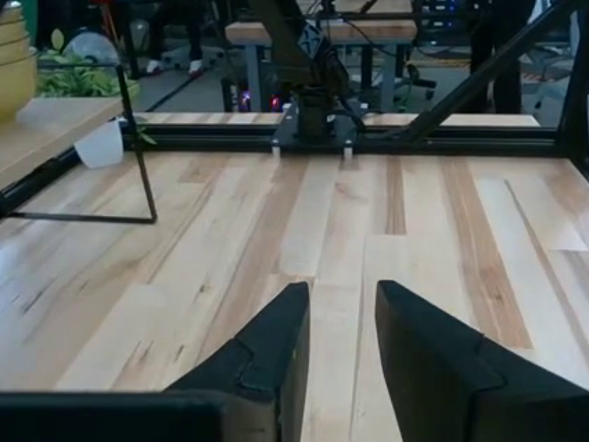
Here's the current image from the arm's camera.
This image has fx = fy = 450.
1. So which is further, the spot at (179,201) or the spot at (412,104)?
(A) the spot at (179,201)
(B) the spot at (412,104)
(B)
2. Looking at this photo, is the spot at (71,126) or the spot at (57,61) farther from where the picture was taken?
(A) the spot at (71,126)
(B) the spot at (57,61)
(B)
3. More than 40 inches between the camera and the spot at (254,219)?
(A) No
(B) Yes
(A)
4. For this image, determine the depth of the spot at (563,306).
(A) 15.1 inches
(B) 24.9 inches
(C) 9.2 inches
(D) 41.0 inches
(A)
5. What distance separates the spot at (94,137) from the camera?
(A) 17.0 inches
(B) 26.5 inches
(B)
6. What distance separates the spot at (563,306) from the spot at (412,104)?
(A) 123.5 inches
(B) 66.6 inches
(A)
